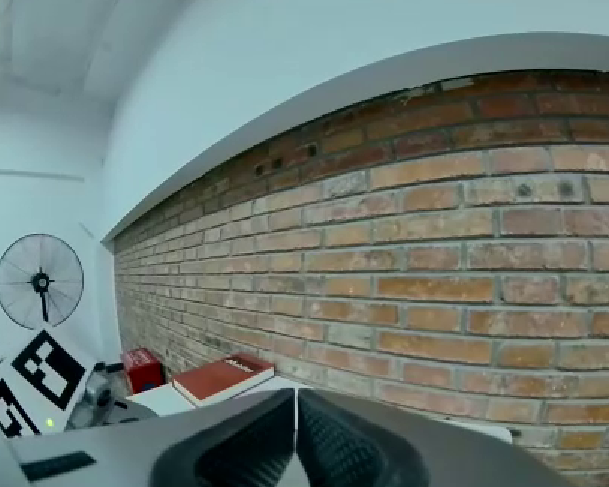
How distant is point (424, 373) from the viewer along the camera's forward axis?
37.3cm

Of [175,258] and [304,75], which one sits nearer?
[304,75]

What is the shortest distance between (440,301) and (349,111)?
0.47m

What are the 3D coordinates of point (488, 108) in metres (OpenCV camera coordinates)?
(0.350, -0.268, 0.338)

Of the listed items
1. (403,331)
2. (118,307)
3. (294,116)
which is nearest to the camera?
(403,331)

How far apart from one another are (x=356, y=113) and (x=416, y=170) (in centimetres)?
20.7

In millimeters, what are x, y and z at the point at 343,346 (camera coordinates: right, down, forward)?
(90, 235, 480)

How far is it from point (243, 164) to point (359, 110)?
40.4 cm

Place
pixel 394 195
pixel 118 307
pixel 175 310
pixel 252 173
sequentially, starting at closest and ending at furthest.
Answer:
1. pixel 394 195
2. pixel 252 173
3. pixel 175 310
4. pixel 118 307

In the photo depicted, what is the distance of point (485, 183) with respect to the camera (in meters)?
0.34

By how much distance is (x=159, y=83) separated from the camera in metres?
0.99

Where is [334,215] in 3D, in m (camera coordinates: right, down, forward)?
(0.069, -0.066, 0.521)

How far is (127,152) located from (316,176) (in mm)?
1430

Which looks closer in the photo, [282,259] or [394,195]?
[394,195]

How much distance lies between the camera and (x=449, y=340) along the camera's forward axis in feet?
1.17

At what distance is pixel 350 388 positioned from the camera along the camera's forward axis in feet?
1.49

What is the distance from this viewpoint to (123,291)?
1631 mm

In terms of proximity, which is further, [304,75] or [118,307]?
[118,307]

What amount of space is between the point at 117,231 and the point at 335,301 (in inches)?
75.25

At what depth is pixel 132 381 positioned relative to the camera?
0.95m

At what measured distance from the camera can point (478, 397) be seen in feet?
1.00

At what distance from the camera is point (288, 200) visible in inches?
23.73

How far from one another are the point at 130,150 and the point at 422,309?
1.69 metres
